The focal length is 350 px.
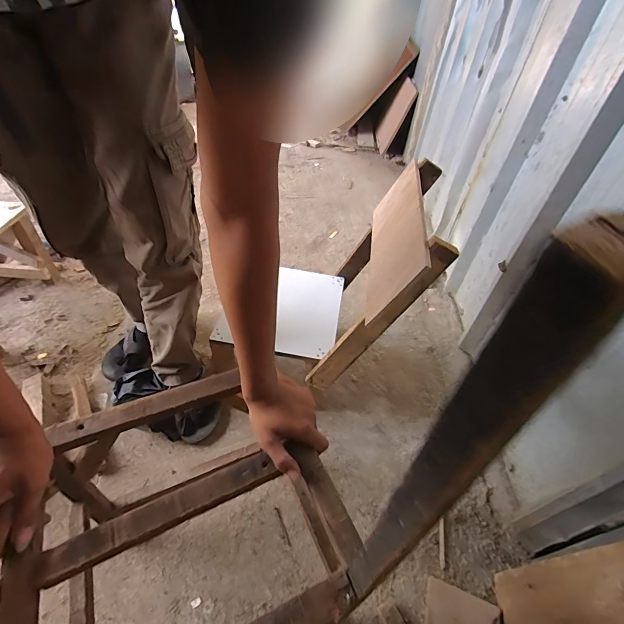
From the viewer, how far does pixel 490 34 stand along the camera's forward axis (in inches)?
43.52

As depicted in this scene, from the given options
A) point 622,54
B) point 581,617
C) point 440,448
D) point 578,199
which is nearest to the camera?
point 440,448

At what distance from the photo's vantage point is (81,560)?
355 mm

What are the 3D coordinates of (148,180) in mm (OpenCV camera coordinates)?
(-236, -190, 506)

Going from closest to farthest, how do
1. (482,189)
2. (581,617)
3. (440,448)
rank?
(440,448), (581,617), (482,189)

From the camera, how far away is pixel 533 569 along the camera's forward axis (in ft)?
1.86

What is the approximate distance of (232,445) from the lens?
32.07 inches

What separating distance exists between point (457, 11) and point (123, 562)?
195.3cm

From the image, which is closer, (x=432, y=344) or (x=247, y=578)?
(x=247, y=578)

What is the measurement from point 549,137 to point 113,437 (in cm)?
103.6

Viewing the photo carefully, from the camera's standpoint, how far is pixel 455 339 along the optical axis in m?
1.11

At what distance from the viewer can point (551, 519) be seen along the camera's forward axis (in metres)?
0.65

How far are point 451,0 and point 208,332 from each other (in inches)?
60.51

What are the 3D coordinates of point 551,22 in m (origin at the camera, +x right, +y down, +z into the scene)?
(0.545, -0.658, 0.795)

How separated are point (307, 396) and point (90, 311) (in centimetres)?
94.9

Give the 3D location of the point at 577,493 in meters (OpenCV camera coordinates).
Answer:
(0.443, 0.302, 0.583)

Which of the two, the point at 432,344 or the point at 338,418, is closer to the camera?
the point at 338,418

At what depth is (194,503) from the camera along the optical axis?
15.64 inches

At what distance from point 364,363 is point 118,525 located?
28.98 inches

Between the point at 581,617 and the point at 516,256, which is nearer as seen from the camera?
the point at 581,617

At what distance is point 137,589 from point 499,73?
154.0 cm

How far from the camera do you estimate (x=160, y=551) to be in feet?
2.19

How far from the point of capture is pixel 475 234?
3.510 ft
